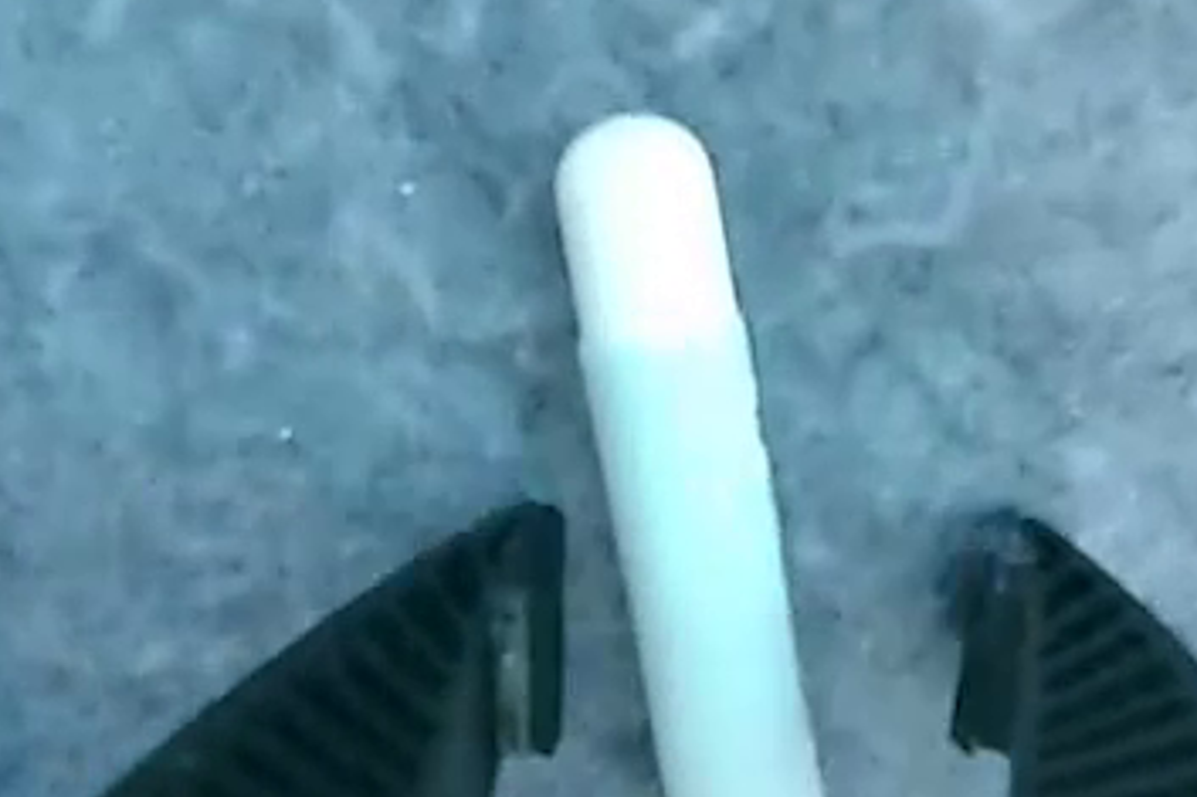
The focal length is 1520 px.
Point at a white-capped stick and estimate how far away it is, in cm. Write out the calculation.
Position in the image: (679, 429)
Edges: (631, 612), (788, 588)
Size in pixels = √((788 − 631)² + (612 − 588)²) = 159 px
Physical size ≈ 1.2 cm
Depth = focal length × physical size / size in pixels = 1520 × 1.2 / 159 = 11.5 cm
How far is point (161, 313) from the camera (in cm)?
11.4
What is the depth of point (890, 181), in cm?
11.0
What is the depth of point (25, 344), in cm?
11.5
